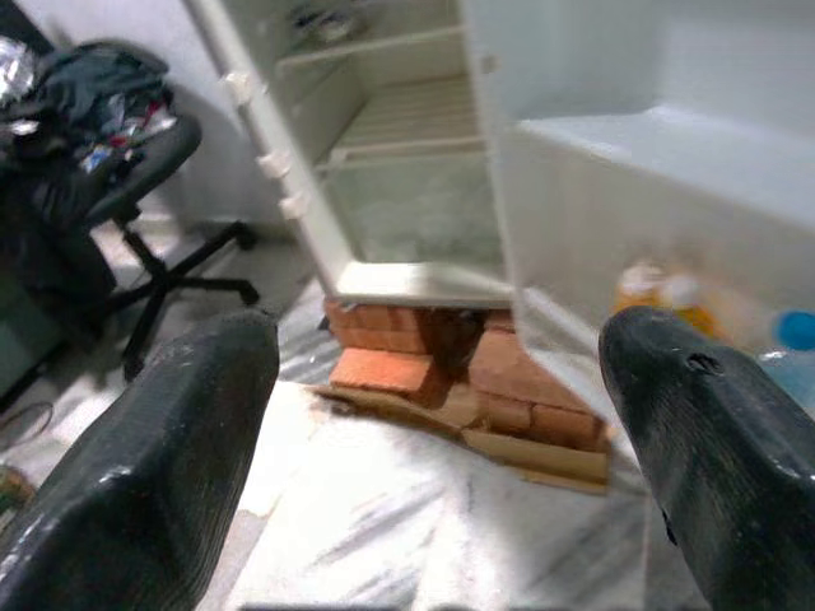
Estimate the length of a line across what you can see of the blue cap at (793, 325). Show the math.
Physical size ≈ 2.7 cm
Endpoints: (793, 311), (793, 349)
Size in pixels = 349 - 311 = 38 px
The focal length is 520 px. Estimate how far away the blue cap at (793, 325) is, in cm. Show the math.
Depth = focal length · physical size / size in pixels = 520 · 2.7 / 38 = 36.9 cm
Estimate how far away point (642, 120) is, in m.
0.420
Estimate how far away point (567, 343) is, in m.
0.638
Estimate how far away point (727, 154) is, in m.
0.358
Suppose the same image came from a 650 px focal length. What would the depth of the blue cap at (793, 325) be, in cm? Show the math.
Depth = focal length · physical size / size in pixels = 650 · 2.7 / 38 = 46.2 cm
